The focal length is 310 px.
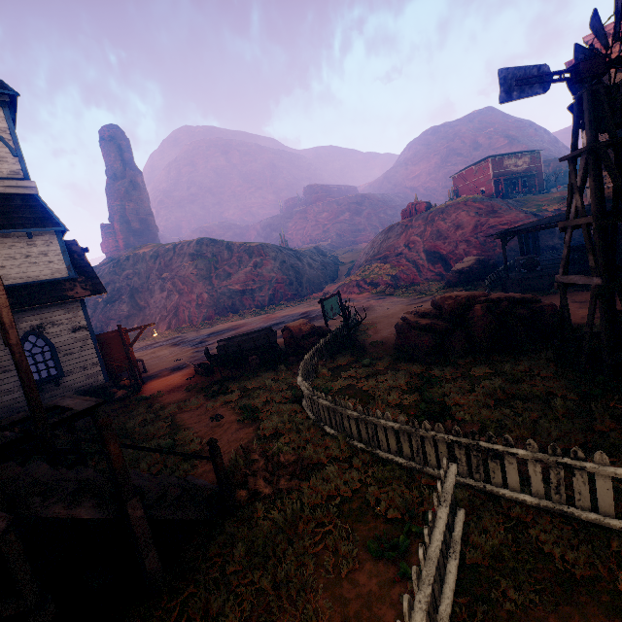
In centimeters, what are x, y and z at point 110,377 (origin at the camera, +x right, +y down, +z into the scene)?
(-988, 328, 1530)

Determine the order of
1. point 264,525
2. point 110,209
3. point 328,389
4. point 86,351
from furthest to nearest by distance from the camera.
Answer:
point 110,209 > point 86,351 > point 328,389 > point 264,525

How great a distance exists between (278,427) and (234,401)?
11.1 feet

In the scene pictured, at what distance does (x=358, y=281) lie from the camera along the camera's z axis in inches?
1404

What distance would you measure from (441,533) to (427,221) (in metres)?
39.0

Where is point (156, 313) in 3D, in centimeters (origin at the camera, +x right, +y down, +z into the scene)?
(-2210, 35, 4462)

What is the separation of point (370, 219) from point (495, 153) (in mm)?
34698

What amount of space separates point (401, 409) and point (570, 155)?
7.33 metres

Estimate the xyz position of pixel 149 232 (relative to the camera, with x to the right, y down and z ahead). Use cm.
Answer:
(-3603, -1742, 6925)

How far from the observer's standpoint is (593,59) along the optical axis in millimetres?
6871

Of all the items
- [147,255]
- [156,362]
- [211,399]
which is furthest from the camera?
[147,255]

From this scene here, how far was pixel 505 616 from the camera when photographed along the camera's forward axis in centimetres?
332

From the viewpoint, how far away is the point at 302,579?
409 cm

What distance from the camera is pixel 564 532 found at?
159 inches

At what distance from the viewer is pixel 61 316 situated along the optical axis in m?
13.3

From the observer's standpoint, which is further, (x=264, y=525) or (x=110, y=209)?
(x=110, y=209)

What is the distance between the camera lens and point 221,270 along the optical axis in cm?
4575

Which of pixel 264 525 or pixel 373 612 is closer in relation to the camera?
pixel 373 612

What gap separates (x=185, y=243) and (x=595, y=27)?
180 feet

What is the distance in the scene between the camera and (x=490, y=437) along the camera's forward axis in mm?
4688

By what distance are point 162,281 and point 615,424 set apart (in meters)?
51.2

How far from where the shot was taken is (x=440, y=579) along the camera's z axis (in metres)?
3.59
